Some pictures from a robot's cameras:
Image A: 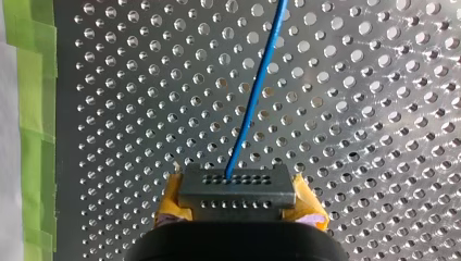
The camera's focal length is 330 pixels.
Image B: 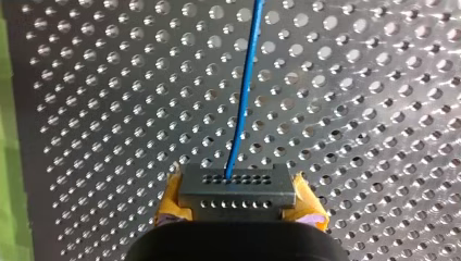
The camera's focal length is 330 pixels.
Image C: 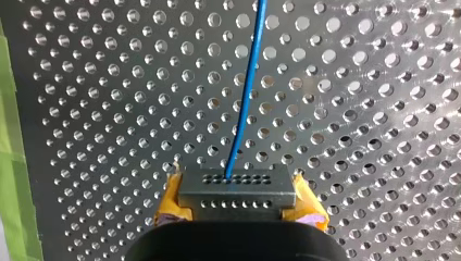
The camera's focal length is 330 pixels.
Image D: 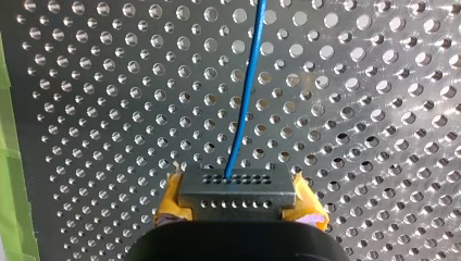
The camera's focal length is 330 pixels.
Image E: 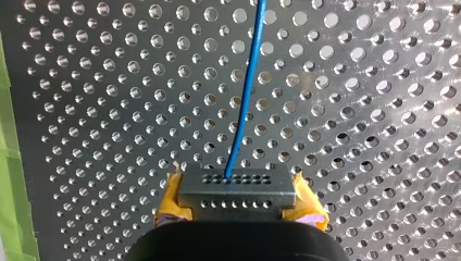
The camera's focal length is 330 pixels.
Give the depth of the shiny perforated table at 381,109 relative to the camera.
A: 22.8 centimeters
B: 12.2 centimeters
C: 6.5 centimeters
A
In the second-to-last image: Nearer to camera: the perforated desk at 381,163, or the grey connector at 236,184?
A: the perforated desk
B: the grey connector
B
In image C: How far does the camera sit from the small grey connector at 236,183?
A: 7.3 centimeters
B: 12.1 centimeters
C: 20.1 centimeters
B
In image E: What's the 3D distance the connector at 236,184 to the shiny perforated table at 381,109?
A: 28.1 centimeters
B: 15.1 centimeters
B
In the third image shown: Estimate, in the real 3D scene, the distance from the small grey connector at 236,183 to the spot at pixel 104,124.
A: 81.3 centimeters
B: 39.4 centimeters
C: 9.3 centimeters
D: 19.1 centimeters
D
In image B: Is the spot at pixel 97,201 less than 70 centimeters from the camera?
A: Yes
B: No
A
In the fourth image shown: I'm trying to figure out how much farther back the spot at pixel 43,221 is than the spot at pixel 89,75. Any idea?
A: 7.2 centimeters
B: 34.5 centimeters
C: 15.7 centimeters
A
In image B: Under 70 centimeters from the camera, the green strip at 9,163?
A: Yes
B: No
A
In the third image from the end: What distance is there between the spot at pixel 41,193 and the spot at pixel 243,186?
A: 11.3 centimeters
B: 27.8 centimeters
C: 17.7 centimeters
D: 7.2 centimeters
B
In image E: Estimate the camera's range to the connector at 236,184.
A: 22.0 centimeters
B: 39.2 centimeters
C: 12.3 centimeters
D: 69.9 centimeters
C
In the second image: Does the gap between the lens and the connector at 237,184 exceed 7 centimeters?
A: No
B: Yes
B
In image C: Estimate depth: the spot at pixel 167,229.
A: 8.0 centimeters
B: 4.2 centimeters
A
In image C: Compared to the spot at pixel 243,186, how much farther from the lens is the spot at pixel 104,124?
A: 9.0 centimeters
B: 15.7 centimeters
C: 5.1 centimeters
B
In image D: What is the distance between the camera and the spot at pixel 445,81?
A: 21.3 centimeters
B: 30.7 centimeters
A
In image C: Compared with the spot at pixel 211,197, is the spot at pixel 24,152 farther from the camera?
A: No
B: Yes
B
